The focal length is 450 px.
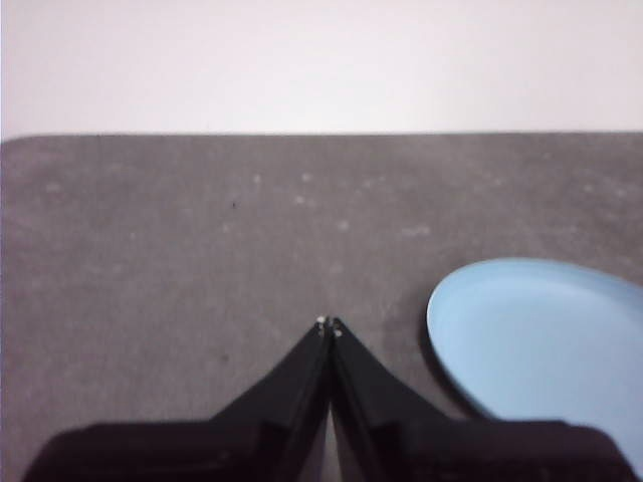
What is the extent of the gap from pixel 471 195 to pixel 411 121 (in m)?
0.277

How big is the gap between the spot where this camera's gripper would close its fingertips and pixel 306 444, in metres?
0.045

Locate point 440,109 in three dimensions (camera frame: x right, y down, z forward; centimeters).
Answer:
(19.7, -23.4, 81.0)

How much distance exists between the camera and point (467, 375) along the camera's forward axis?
30.4 centimetres

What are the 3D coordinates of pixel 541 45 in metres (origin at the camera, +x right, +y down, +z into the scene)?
(0.360, -0.334, 0.779)

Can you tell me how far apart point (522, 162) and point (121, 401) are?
0.644m

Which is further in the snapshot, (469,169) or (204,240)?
(469,169)

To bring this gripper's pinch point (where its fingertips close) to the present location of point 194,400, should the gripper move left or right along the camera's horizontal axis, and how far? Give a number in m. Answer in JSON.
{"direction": "left", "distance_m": 0.083}

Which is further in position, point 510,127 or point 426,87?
point 510,127

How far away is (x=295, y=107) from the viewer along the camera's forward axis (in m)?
0.766

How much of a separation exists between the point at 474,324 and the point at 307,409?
11.38 inches

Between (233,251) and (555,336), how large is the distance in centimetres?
28.5

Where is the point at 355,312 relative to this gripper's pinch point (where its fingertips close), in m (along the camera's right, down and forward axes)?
(0.021, 0.030, 0.233)

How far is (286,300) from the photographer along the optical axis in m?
0.375

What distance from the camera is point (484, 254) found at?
45.8cm

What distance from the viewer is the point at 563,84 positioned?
2.704 feet

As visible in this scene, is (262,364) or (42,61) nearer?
(262,364)

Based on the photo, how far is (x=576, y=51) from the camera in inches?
31.27

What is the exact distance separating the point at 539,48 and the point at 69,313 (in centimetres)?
80.2

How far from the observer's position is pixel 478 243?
47.7 centimetres

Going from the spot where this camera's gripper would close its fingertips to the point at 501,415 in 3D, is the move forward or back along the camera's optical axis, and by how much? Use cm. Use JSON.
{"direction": "forward", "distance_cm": 12.9}

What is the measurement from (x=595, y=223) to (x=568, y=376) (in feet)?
0.949

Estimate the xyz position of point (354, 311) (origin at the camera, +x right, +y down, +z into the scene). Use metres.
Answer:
(0.020, 0.056, 0.367)

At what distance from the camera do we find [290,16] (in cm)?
69.6

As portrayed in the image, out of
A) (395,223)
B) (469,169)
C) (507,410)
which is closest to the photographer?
(507,410)

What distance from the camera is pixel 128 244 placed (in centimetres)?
44.0

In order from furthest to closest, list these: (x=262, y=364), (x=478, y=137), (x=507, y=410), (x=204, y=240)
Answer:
(x=478, y=137) > (x=204, y=240) > (x=262, y=364) > (x=507, y=410)
